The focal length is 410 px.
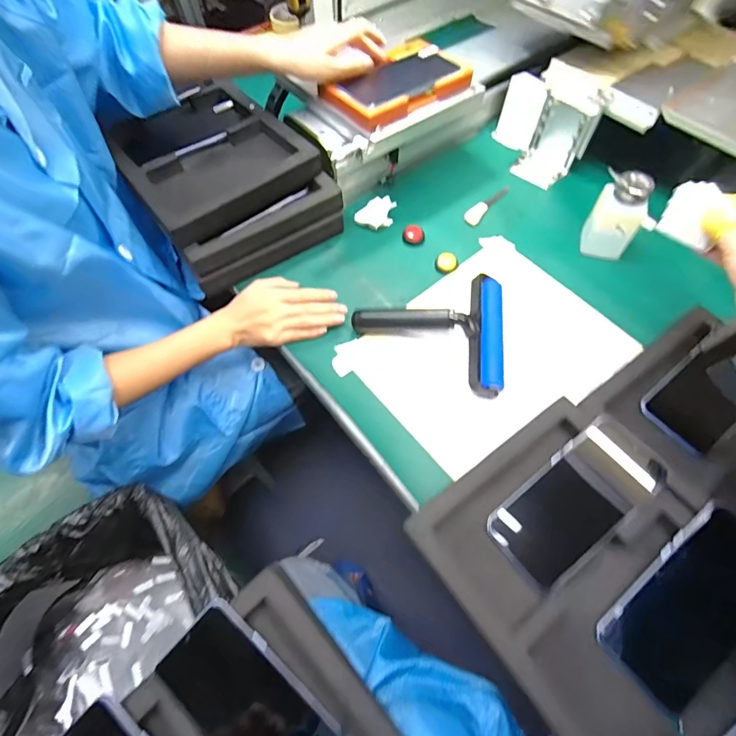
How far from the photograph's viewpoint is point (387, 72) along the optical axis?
0.57 m

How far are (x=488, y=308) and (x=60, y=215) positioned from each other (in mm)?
455

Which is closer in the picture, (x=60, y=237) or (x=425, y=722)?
(x=60, y=237)

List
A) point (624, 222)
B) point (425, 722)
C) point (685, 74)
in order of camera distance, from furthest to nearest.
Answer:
1. point (685, 74)
2. point (624, 222)
3. point (425, 722)

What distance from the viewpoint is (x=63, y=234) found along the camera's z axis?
1.158 ft

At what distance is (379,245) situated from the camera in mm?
596

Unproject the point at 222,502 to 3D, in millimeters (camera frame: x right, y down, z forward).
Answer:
(-355, 328, 1000)

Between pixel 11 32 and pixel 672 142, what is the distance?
2.598 feet

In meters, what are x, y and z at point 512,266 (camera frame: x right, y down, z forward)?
(0.203, -0.143, 0.574)

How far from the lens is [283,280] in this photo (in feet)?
1.78

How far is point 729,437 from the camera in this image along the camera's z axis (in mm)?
425

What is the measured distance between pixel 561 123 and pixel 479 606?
2.237 feet

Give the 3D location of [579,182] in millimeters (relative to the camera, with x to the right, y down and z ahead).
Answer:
(339, -296, 654)

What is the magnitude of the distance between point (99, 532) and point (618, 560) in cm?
60.4

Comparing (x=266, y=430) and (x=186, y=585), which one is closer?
(x=186, y=585)

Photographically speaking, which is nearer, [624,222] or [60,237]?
[60,237]

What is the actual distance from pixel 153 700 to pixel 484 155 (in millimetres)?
822

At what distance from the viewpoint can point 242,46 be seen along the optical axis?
20.57 inches

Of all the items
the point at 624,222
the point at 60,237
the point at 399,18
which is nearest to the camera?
the point at 60,237

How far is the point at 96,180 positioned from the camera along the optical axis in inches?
18.86

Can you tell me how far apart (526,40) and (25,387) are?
0.87 metres

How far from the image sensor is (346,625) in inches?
21.05

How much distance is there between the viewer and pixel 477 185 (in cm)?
64.8
